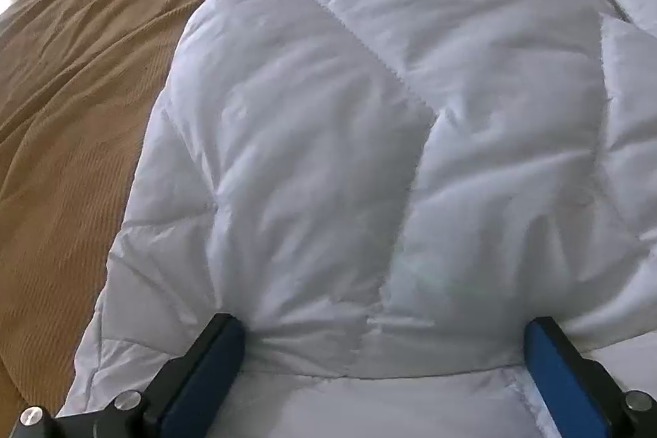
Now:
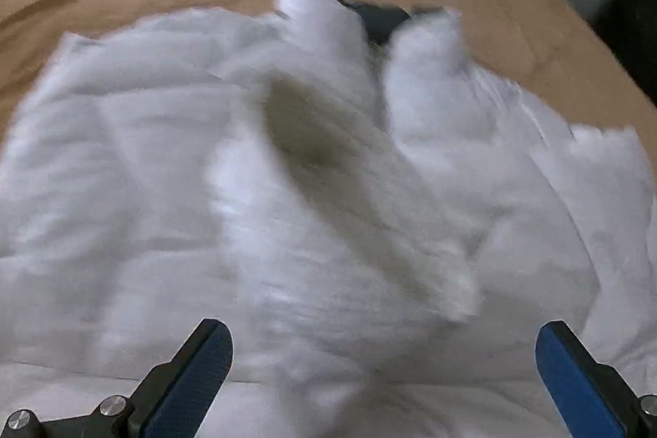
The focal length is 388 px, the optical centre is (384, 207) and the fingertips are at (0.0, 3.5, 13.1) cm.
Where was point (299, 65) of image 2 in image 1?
out of view
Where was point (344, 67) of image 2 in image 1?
out of view
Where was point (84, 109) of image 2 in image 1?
[291, 2]
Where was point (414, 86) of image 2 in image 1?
[649, 0]
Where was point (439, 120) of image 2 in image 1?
out of view
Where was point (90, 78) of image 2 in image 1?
out of view
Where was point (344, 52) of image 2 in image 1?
out of view
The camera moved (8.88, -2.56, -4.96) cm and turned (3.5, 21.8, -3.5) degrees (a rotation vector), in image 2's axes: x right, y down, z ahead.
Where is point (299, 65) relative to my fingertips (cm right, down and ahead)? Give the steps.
Match in image 1: out of view, so can't triangulate
Estimated depth ≈ 30.1 cm
Right of the camera ≈ -7.0 cm
Down from the camera ≈ -11.8 cm
From the fingertips = (right, down, depth) - fingertips = (-7.0, -11.8, 30.1) - (0.0, 3.5, 13.1) = (-7.0, -15.3, 17.0) cm
Would the fingertips close on that exact spot? no
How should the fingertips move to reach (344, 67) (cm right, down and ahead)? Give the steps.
Match in image 1: out of view, so can't triangulate
Estimated depth ≈ 31.7 cm
Right of the camera ≈ -3.4 cm
Down from the camera ≈ -12.1 cm
From the fingertips = (right, down, depth) - fingertips = (-3.4, -12.1, 31.7) - (0.0, 3.5, 13.1) = (-3.4, -15.6, 18.6) cm
Would the fingertips close on that exact spot? no
